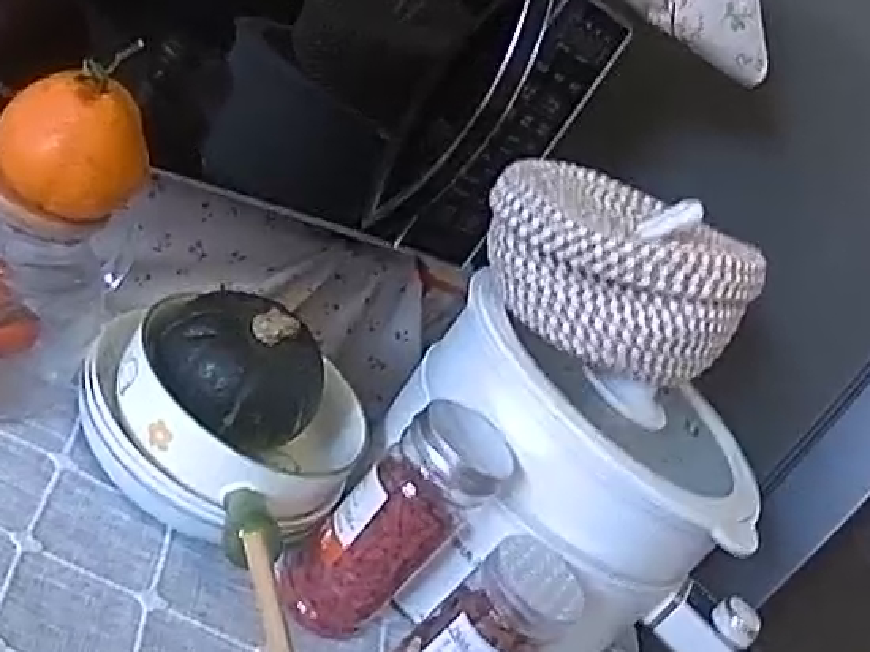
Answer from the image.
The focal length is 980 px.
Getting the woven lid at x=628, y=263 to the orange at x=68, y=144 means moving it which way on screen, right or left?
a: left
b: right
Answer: a
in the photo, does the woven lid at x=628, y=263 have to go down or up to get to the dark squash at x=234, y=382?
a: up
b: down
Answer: b
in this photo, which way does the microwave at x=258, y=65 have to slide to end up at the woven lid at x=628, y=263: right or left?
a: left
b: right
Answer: b
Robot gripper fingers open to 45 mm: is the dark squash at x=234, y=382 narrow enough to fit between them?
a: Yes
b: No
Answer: b
